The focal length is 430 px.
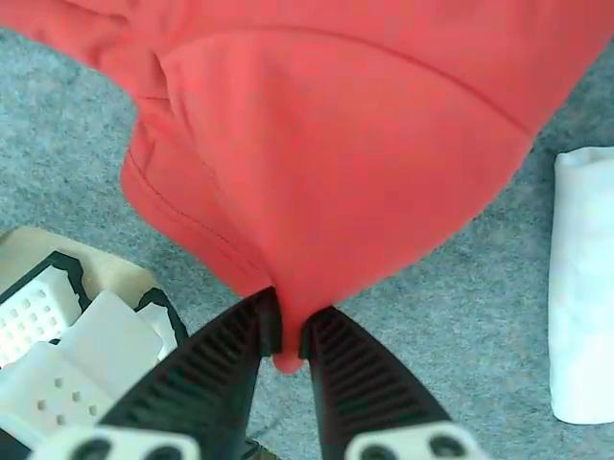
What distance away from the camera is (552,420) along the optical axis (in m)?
0.262

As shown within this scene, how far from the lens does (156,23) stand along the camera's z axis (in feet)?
0.537

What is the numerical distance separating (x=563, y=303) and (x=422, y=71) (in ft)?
0.445

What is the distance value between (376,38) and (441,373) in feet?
0.608

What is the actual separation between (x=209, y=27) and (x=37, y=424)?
0.489 feet

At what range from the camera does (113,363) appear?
0.588ft

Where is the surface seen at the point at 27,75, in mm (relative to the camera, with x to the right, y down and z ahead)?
(-125, -68, 188)

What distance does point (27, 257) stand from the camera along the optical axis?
0.758 feet

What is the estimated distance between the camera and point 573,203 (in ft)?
0.613

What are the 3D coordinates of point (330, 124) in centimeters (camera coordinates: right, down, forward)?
(0.6, -3.8, 15.5)

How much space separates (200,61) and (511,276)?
177 mm

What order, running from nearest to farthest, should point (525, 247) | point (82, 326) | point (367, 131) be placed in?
1. point (367, 131)
2. point (82, 326)
3. point (525, 247)

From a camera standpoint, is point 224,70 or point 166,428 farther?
point 224,70

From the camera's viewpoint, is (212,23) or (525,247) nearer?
(212,23)

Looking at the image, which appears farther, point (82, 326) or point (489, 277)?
point (489, 277)

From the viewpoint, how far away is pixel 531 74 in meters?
0.158

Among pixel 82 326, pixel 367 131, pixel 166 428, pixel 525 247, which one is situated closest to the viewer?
pixel 166 428

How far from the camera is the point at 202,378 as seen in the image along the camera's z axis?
0.093 m

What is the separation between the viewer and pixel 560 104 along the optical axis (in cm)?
18.4

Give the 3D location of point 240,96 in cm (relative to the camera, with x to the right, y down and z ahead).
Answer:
(-2.7, -4.9, 15.6)

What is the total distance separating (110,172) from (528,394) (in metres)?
0.258

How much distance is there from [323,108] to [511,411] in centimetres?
21.8

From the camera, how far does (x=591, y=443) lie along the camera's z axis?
0.882 feet
